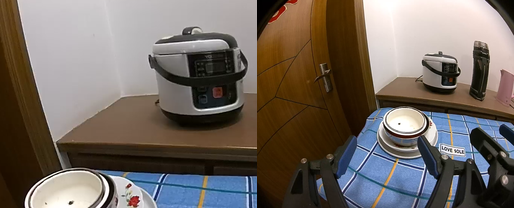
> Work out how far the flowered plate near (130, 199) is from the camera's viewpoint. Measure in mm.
325 mm
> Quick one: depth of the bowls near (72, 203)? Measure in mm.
304 mm
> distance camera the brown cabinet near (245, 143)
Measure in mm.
399 mm
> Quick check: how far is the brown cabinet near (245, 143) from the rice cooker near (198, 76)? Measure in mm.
162 mm
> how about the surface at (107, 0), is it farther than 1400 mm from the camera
no
